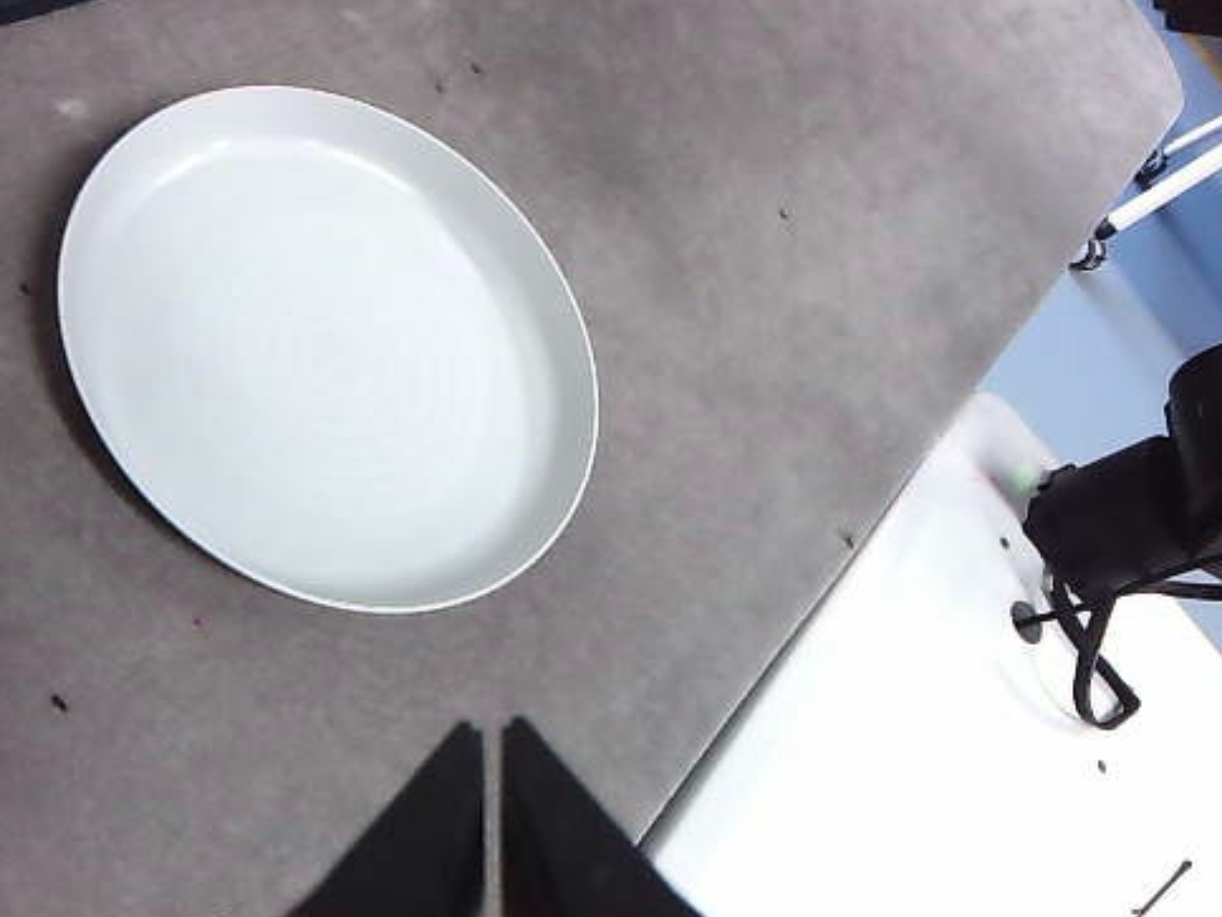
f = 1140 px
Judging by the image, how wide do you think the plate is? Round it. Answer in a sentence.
The breadth of the plate is about 19 centimeters.
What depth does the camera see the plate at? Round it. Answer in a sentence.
The distance between the lens and the plate is 37 centimeters.
